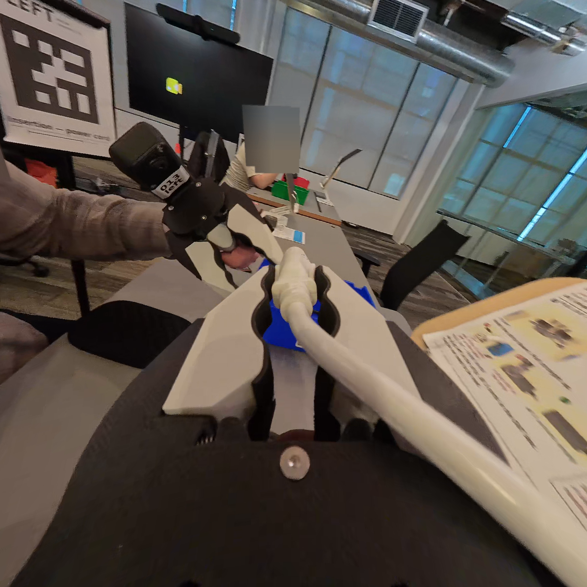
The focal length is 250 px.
the depth at the spot at (551, 102)?
A: 11.8 feet B: 7.3 feet
A
Range to the spot at (442, 75)?
A: 13.4 feet B: 6.9 feet
A
What's the camera's distance to the spot at (491, 6)?
A: 6.2 feet B: 13.0 feet C: 8.9 feet D: 18.8 feet
C
How much depth separates the spot at (232, 215) from the spot at (464, 131)?
A: 20.5 feet B: 13.0 feet C: 32.1 feet
B
